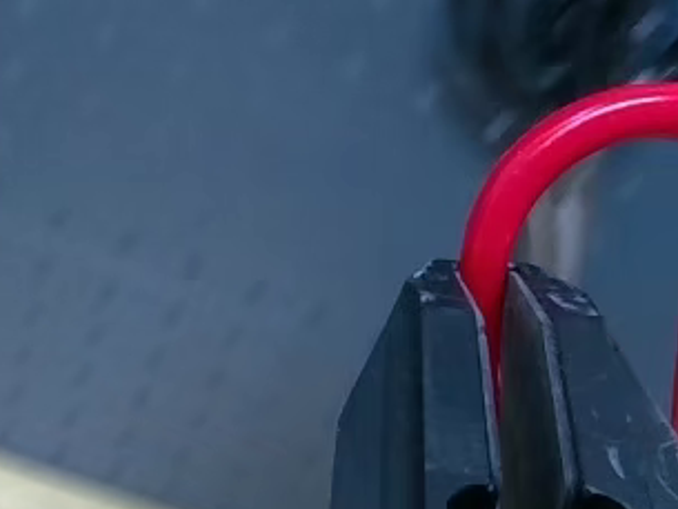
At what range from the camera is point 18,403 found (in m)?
0.36

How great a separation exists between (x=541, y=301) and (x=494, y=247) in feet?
0.04

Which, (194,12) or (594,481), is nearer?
(594,481)

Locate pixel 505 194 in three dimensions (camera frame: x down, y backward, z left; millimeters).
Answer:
(-8, -116, -22)

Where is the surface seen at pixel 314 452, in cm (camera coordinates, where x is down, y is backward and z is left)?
(8.1, -36.1, 1.0)

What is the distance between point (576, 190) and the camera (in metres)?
0.27

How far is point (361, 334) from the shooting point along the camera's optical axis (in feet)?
1.06

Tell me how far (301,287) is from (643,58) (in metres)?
0.14

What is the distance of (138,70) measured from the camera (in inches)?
10.86

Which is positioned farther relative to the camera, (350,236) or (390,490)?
(350,236)

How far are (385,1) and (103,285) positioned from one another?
5.85 inches

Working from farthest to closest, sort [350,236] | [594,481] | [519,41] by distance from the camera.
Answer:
1. [350,236]
2. [519,41]
3. [594,481]

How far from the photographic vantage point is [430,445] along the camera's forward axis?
82 mm

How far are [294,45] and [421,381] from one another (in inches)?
7.42

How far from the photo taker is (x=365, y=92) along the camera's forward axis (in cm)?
26.9

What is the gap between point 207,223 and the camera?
30.4 cm

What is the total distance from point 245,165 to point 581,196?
10.9 centimetres

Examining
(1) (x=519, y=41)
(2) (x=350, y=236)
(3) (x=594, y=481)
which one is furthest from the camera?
(2) (x=350, y=236)

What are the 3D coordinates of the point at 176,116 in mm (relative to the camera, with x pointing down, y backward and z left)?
(-44, -283, 51)

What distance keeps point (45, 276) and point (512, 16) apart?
19.3 centimetres

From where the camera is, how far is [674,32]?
223mm

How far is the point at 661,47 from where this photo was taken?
0.22 m

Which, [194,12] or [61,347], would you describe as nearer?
[194,12]
